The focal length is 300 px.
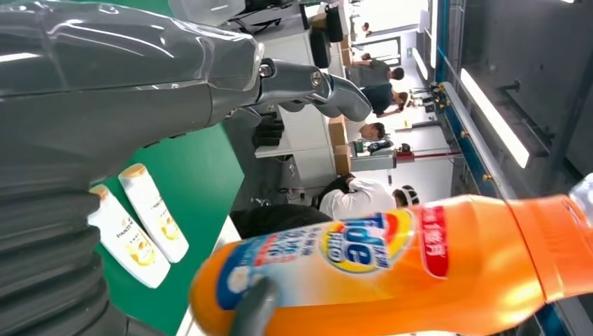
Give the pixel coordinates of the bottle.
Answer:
(391, 270)

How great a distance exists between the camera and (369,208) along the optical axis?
223.3 centimetres
